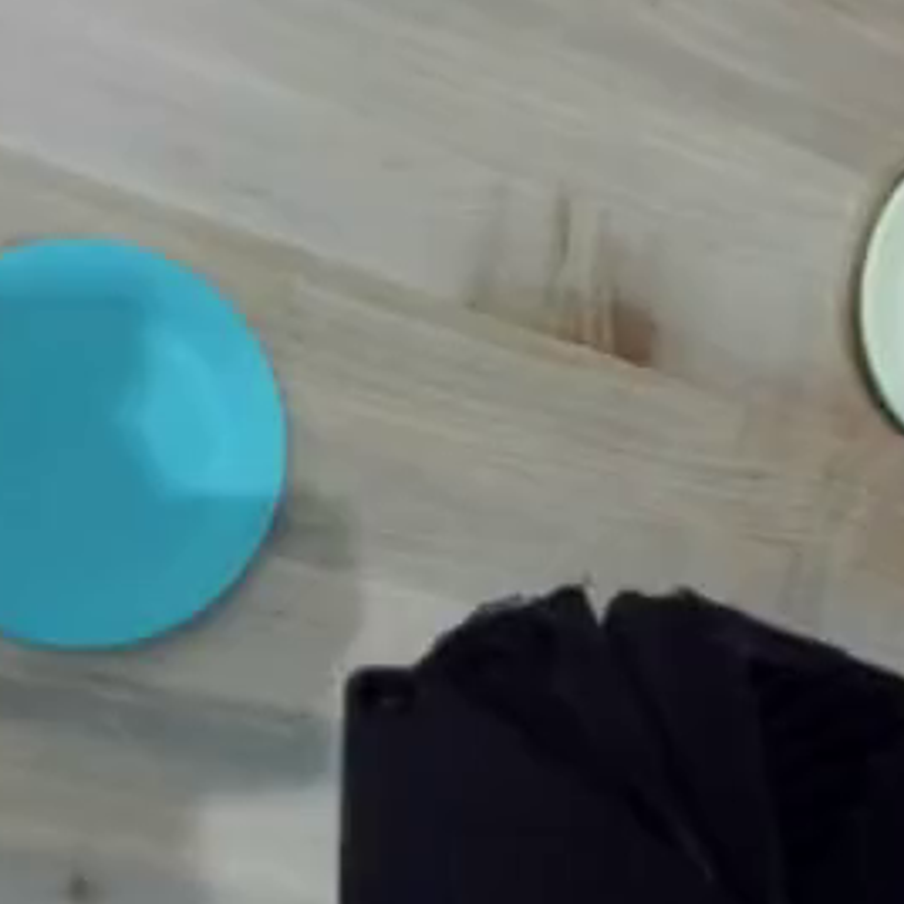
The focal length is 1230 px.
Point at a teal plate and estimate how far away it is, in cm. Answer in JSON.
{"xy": [82, 433], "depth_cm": 34.7}
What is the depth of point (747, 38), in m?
0.42
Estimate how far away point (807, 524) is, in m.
0.45
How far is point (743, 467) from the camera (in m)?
0.43
